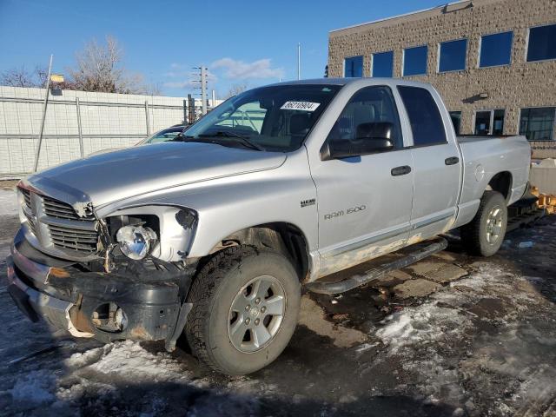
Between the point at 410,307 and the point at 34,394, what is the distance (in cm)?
298

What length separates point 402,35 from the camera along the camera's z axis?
22.8 m

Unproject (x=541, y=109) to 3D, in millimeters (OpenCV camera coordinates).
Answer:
(11301, -4226, 18969)

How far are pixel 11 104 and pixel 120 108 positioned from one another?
135 inches

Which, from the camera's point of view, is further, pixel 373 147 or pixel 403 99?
pixel 403 99

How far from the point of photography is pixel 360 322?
373cm

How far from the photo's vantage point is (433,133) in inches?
174

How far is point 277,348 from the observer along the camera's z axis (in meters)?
3.06

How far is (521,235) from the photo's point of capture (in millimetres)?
6598

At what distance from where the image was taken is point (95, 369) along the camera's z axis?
297cm

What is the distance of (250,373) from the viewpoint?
116 inches

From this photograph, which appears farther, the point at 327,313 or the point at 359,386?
the point at 327,313

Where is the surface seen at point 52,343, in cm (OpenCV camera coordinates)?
(-169, 102, 333)

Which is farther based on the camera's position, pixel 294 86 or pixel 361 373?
pixel 294 86

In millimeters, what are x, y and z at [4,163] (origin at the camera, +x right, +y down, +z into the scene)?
(-8417, -1378, 13633)

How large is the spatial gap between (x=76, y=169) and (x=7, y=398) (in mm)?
1447

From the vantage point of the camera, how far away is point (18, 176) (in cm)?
1380

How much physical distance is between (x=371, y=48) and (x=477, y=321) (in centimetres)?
2298

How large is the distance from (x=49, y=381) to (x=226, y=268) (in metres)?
1.38

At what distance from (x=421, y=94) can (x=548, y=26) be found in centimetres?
1792

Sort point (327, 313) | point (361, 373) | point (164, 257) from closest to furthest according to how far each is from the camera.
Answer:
point (164, 257)
point (361, 373)
point (327, 313)

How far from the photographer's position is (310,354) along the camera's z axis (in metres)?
3.24

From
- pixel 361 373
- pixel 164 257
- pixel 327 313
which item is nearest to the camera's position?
pixel 164 257
